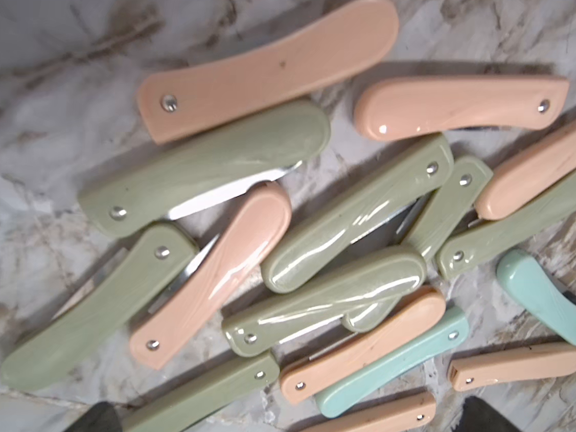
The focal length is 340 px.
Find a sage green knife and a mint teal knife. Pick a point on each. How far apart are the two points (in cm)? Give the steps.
Sage green knife: at (238, 377), depth: about 17.3 cm
Mint teal knife: at (337, 398), depth: about 19.3 cm
Gap in the image plane: about 5.6 cm
Depth gap = 19.3 - 17.3 = 2.0 cm
Straight-line distance = sqrt(gap in the image plane^2 + depth gap^2) = sqrt(5.6^2 + 2.0^2) = 5.9 cm
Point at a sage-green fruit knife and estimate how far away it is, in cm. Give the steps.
Position in the image: (255, 149)
Edges: (90, 220), (328, 119)
Span in the image = sqrt((328 - 90)^2 + (220 - 119)^2) = 259 px
Real span: about 9.7 cm
Depth = focal length * real span / span in the image = 340 * 9.7 / 259 = 12.7 cm
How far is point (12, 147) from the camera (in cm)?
12.3
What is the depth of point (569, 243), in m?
0.201
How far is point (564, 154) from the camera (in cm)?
16.3
